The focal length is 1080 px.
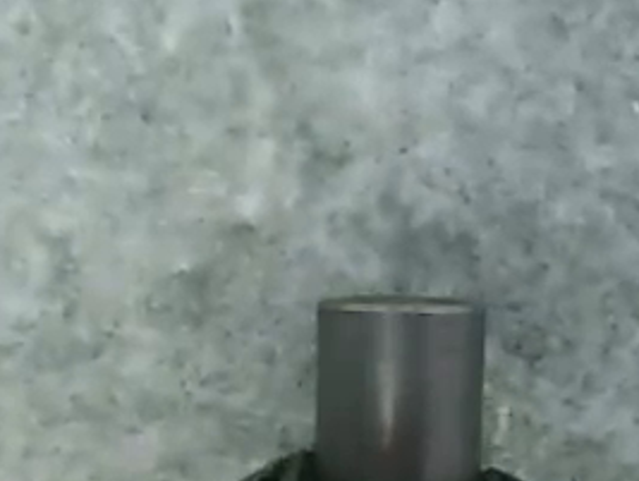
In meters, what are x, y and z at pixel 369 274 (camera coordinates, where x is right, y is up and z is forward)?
(0.007, -0.004, 0.141)

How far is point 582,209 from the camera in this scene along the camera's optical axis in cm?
14.1

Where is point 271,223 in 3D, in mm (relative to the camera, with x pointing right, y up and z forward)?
(-6, 2, 143)

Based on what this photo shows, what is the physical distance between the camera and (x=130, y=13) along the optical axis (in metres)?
0.149

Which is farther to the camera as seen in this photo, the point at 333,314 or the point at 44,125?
the point at 44,125

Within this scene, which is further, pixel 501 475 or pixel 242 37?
pixel 242 37

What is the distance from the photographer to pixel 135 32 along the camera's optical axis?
149 millimetres

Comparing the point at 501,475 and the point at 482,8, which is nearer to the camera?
the point at 501,475

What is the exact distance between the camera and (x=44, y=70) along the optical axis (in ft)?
0.488

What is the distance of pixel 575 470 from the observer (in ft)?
0.443

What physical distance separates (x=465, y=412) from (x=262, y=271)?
3.6 cm

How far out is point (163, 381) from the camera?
0.461 feet

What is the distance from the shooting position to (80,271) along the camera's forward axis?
144mm

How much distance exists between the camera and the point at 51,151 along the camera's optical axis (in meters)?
0.147

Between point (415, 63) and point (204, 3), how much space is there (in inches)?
1.14

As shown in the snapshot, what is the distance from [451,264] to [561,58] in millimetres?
32
